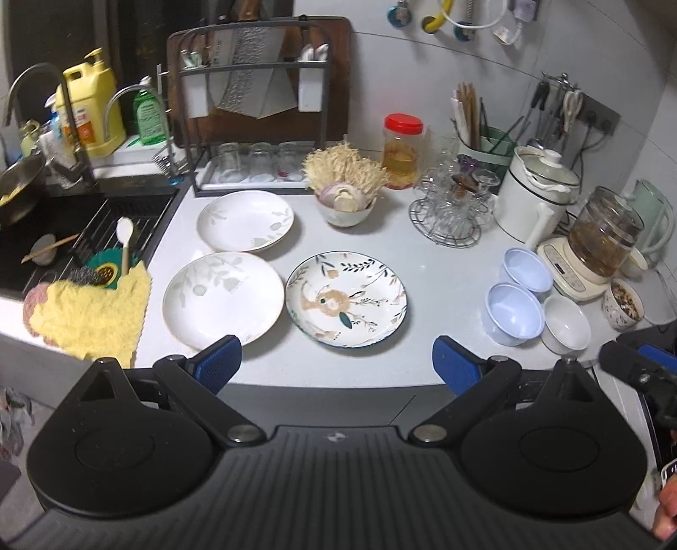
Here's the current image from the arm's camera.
Q: Assess if the spot at (431, 334) is at a larger distance from the camera than the spot at (506, 152). Return a boolean.
A: false
Q: Which of the spot at (382, 261) and the spot at (443, 315) is at the greater distance from the camera?
A: the spot at (382, 261)
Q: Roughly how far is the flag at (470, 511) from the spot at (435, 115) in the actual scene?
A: not in the image
Q: Could you estimate how far the counter at (423, 270) is from the camera?
A: 557 millimeters
